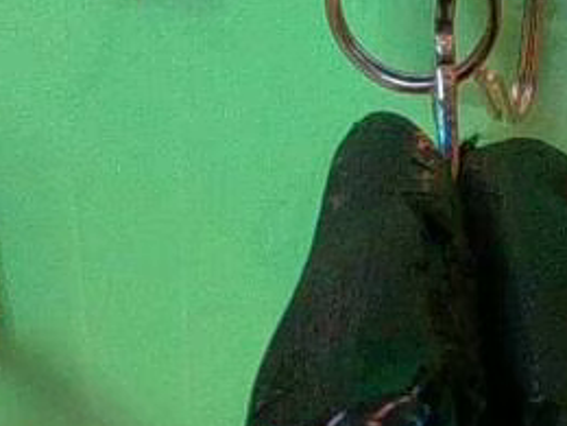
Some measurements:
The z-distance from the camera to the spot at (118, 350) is 0.235m.
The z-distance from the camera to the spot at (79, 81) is 0.197m.
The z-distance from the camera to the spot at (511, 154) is 0.093m.
